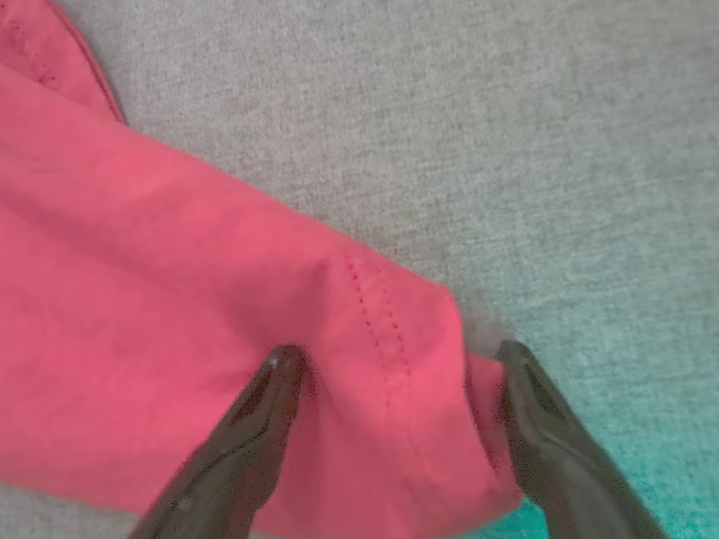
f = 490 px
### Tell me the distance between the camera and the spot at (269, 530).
~9.6 cm

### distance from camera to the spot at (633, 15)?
~11.4 cm

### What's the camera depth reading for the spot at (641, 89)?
~10.6 cm

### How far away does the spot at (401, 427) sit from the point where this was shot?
~8.7 cm

